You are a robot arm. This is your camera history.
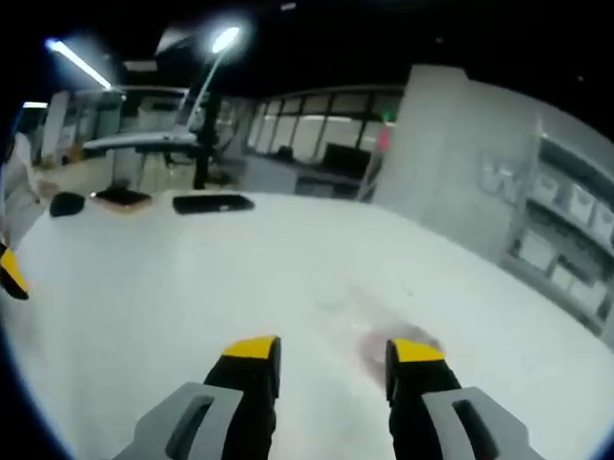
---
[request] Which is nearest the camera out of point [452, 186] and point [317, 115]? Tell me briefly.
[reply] Going with point [452, 186].
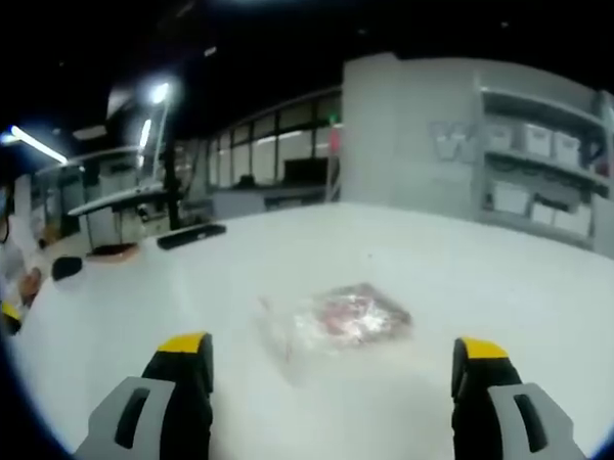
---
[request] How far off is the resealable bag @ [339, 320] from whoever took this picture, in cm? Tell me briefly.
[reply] Around 20 cm.
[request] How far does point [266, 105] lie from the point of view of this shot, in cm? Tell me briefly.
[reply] Around 374 cm.
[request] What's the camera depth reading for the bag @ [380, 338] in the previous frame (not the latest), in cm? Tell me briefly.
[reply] 19 cm, roughly.
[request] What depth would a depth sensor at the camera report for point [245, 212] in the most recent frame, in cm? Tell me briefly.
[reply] Estimated at 226 cm.
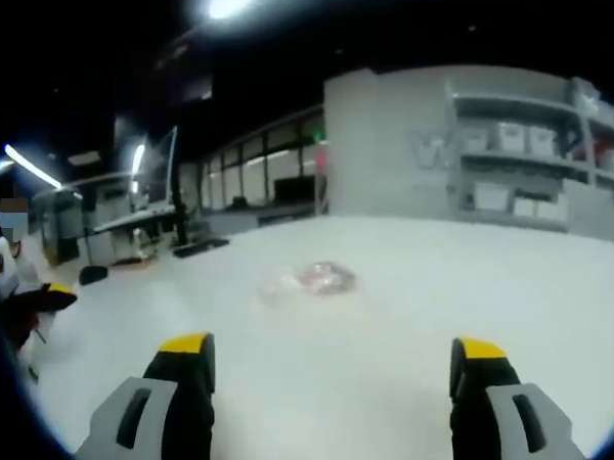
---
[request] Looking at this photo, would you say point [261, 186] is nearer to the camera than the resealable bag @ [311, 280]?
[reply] No.
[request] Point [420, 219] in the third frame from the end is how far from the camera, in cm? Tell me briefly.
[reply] It's roughly 233 cm from the lens.
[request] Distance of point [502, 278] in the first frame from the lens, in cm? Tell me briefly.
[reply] Estimated at 49 cm.
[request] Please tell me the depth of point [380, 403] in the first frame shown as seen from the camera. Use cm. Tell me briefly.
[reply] About 12 cm from the camera.
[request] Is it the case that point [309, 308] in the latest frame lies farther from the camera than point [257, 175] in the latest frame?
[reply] No.
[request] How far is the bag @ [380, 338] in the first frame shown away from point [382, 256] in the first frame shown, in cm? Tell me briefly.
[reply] It's about 24 cm.
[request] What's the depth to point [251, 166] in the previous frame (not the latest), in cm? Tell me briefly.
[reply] It's roughly 434 cm from the lens.
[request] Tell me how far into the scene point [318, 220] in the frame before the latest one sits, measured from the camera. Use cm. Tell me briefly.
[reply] Close to 69 cm.
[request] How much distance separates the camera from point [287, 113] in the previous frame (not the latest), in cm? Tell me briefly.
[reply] Depth: 368 cm.
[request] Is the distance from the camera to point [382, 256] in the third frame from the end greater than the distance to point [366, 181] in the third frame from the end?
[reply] No.
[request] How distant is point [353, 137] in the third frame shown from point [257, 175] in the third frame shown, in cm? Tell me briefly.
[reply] It's about 221 cm.
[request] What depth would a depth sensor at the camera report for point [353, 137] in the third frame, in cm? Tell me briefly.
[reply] It's 282 cm away.
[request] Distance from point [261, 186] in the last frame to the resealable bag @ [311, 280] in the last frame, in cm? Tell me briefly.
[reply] Best guess: 413 cm.
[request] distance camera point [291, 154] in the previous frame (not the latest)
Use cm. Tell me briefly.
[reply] About 375 cm.
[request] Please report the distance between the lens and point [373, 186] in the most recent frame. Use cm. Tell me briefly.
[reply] I'd estimate 277 cm.
